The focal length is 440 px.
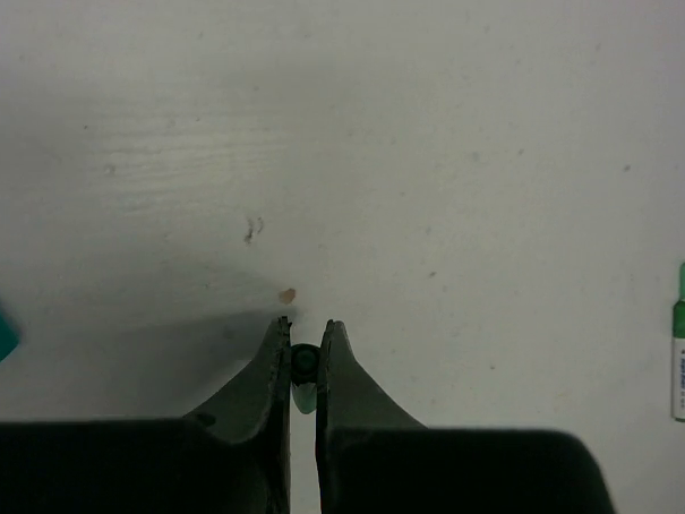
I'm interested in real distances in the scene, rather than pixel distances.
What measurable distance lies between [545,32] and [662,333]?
28.0 centimetres

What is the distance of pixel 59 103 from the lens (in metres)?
0.110

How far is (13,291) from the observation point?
111 mm

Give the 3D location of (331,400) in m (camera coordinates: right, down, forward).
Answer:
(-0.002, 0.027, 0.083)

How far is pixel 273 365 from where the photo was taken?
102mm

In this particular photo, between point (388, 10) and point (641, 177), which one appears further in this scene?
point (641, 177)

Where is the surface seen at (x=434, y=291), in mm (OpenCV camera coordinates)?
(41, 15, 197)

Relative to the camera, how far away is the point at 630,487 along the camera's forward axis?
0.372 meters

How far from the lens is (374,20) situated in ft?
0.514

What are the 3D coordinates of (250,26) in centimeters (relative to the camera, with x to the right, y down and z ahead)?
(-2.8, -7.0, 13.3)

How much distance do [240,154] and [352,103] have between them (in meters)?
0.046

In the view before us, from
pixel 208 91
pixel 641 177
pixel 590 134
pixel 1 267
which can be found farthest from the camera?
pixel 641 177

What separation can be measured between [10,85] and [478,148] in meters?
0.169

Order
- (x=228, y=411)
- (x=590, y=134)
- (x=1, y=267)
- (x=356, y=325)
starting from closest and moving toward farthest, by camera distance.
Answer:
(x=228, y=411), (x=1, y=267), (x=356, y=325), (x=590, y=134)

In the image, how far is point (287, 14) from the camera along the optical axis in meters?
0.138

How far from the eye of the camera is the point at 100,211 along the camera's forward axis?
0.119m

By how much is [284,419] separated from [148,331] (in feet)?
0.248

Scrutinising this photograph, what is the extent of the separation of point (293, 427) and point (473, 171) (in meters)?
0.158

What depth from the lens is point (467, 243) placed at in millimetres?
204

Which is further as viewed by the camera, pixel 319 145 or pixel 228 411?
pixel 319 145

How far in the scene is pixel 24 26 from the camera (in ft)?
0.339

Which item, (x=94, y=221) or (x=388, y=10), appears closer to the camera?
(x=94, y=221)

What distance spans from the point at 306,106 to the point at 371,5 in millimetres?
46
